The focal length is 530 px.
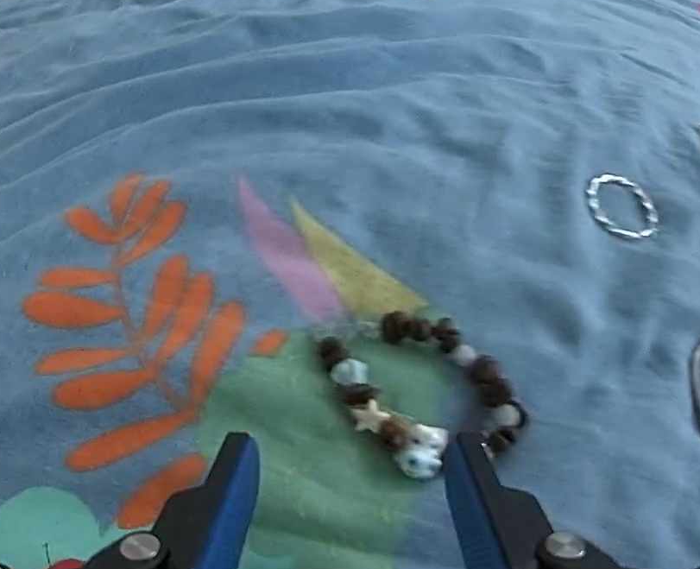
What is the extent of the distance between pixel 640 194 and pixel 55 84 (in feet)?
1.16

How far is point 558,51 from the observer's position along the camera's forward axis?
0.34 meters

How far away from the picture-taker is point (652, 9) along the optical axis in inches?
19.43

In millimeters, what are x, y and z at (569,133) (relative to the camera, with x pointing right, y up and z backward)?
(123, 86, -273)

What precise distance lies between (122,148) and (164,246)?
0.231 feet

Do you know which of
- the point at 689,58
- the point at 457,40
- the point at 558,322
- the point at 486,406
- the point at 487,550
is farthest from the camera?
the point at 689,58

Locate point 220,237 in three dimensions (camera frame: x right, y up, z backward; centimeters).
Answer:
(-5.2, 1.9, -20.9)

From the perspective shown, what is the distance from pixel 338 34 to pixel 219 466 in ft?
0.97

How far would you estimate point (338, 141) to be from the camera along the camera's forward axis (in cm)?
24.5

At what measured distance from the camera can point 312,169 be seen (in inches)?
9.11

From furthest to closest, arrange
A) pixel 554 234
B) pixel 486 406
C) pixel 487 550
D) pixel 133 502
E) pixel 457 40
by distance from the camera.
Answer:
pixel 457 40
pixel 554 234
pixel 486 406
pixel 133 502
pixel 487 550

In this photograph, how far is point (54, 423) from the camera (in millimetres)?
159

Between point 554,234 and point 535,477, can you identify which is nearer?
point 535,477

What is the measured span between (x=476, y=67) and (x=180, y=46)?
0.18 metres

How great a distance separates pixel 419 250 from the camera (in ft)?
0.69

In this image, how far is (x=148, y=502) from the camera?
148 mm

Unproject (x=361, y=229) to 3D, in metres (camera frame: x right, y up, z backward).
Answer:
(0.005, 0.022, -0.215)

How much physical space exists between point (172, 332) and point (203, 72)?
16.3 cm

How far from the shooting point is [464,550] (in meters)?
0.09

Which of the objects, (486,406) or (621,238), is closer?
(486,406)

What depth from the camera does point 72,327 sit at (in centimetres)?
18.0

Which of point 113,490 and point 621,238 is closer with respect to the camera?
point 113,490

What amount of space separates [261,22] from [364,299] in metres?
0.22
